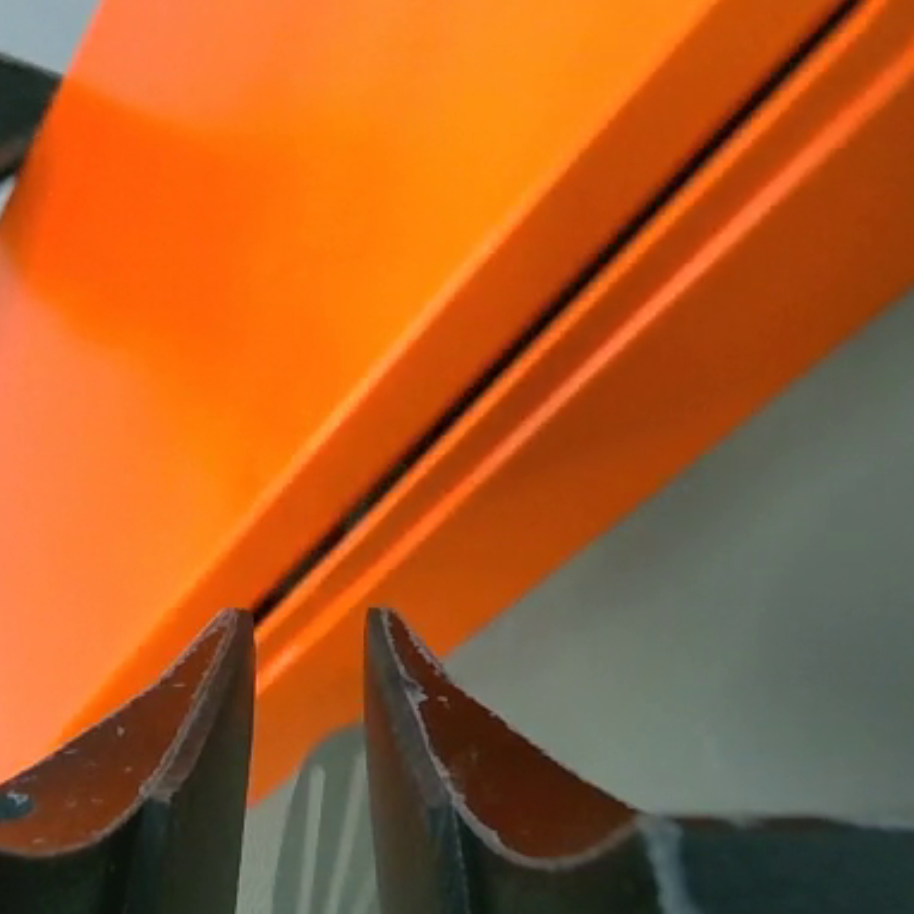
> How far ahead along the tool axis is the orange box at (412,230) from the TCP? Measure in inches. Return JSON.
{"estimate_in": 1.9}
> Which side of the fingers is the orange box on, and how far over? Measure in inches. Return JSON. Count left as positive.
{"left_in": -0.7}
